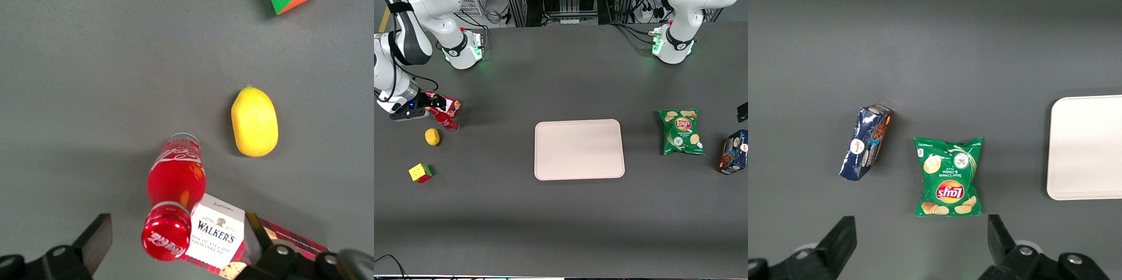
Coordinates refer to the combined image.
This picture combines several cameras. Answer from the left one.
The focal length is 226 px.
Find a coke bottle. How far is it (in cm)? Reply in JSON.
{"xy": [173, 195], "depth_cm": 15.3}
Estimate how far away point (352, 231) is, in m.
0.33
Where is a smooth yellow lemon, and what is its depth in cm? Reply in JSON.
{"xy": [254, 122], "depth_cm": 24.7}
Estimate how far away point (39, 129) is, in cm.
29.5
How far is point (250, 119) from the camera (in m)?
0.25
